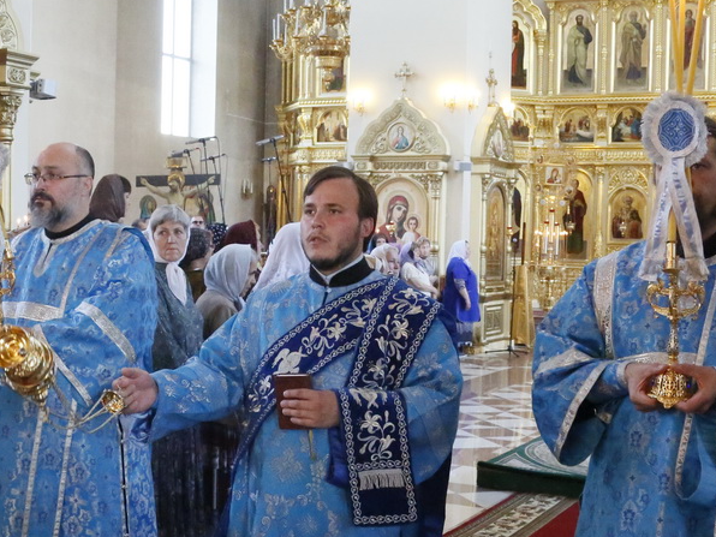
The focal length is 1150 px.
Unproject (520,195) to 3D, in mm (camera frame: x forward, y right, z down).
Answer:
(20942, 2898, -1302)

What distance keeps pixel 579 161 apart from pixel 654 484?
795 inches

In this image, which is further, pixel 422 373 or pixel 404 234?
pixel 404 234

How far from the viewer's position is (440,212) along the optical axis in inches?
685

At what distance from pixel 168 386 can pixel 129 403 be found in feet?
0.44

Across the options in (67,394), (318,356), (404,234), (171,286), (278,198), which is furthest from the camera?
(278,198)

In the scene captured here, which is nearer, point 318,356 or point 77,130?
point 318,356

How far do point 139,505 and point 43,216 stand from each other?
3.18 ft

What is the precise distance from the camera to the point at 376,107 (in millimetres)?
17822

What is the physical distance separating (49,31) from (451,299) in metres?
7.18

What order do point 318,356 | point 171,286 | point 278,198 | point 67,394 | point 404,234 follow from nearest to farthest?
1. point 318,356
2. point 67,394
3. point 171,286
4. point 404,234
5. point 278,198

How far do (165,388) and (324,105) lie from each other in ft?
58.3

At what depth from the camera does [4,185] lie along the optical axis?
32.4 feet

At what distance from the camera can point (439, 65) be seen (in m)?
17.5

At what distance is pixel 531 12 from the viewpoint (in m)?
22.3

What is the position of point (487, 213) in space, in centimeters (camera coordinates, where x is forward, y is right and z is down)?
(1820, 200, -85)

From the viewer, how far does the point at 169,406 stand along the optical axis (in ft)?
9.58

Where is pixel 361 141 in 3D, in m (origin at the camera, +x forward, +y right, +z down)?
(17.80, 0.04, -1.95)

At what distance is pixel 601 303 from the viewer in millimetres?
2889

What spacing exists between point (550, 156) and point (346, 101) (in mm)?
4944

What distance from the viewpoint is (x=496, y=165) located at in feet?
60.0

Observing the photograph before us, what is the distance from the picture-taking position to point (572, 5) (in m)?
22.5
